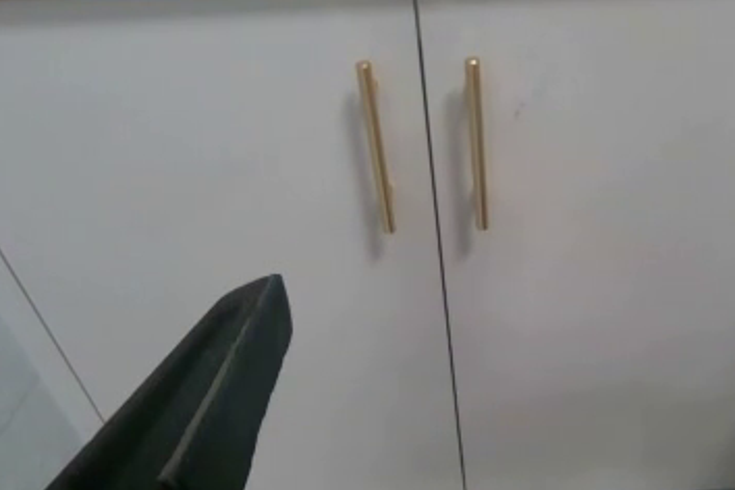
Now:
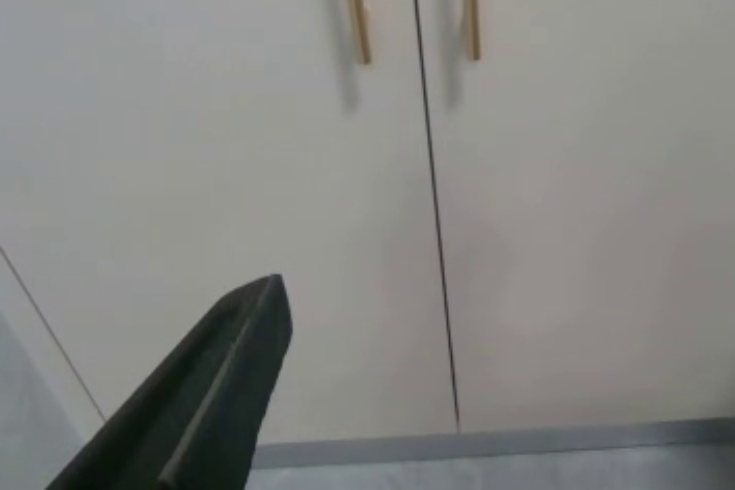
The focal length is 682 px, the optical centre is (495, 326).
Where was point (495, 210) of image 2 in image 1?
[499, 332]
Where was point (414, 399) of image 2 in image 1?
[426, 479]
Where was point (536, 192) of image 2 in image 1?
[536, 317]
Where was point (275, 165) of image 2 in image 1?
[309, 300]
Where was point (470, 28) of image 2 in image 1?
[479, 199]
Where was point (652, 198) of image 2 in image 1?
[638, 320]
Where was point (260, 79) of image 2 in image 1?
[298, 238]
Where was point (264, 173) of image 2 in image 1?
[299, 307]
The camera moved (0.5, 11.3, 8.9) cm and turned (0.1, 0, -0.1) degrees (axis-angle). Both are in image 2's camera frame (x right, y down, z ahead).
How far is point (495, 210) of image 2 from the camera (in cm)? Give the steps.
In image 1: (499, 332)
Lens distortion: small
Without the rotation = (499, 332) rotated by (-0.1, 0, 0.1) degrees = (499, 333)
Disparity in y = 333 - 210 = 123 px
Pixels from centre = 333 - 326 = 7 px
Depth = (focal length * move down - pixels from centre * move ahead) / disparity = (682 * 11.3 - 7 * 8.9) / 123 = (7706.6 - 62.3) / 123 = 7644.3 / 123 = 62.1 cm
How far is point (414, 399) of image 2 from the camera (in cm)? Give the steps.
In image 1: (426, 479)
Lens distortion: small
Without the rotation = (426, 479) rotated by (-0.1, 0, 0.1) degrees = (426, 480)
Disparity in y = 480 - 399 = 81 px
Pixels from centre = 480 - 326 = 154 px
Depth = (focal length * move down - pixels from centre * move ahead) / disparity = (682 * 11.3 - 154 * 8.9) / 81 = (7706.6 - 1370.6) / 81 = 6336 / 81 = 78.2 cm
